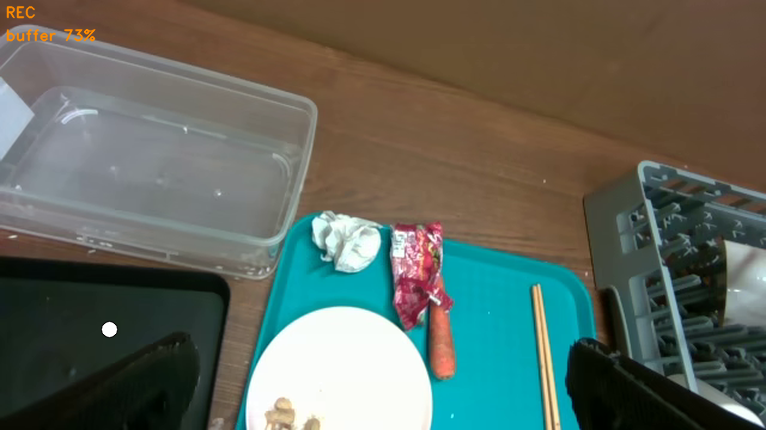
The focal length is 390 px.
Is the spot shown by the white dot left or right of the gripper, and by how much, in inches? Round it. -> Left by 11 inches.
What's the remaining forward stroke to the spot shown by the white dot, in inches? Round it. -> About 9 inches.
